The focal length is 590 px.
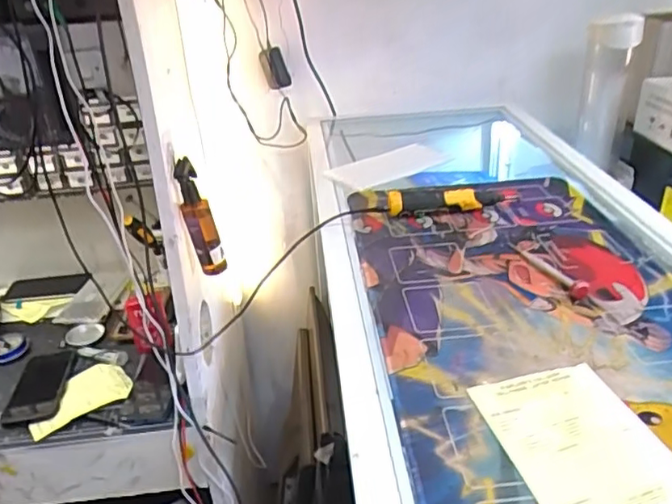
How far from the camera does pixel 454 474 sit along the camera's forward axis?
15.46 inches

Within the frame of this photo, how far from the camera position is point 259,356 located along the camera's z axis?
4.668ft

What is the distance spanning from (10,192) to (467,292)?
2.402ft

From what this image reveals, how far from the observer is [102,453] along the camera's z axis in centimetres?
83.0

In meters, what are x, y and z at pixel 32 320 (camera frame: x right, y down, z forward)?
(-0.546, 0.123, 1.066)

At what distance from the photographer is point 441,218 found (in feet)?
2.34

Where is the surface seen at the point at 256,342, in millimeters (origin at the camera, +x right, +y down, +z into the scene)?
(-189, 214, 1404)

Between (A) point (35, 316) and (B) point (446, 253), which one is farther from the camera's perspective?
(A) point (35, 316)

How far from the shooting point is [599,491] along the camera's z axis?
37.0 centimetres

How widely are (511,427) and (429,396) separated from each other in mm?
65

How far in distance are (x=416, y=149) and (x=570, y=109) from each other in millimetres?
457

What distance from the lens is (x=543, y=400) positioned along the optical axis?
0.44m

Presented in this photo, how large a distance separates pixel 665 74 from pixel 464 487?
0.91 m

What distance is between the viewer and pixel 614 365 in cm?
47.3

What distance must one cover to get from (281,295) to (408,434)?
0.88 metres

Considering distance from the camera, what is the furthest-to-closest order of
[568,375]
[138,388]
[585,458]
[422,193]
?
[138,388]
[422,193]
[568,375]
[585,458]

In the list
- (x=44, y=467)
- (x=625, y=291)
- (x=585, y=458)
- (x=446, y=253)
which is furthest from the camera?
(x=44, y=467)

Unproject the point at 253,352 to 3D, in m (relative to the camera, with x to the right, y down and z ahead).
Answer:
(-0.199, 0.242, 1.426)

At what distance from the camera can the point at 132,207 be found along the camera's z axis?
3.544 ft

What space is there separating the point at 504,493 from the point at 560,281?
26.3 centimetres

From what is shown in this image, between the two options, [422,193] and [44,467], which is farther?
[44,467]

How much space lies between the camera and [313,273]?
3.947 ft
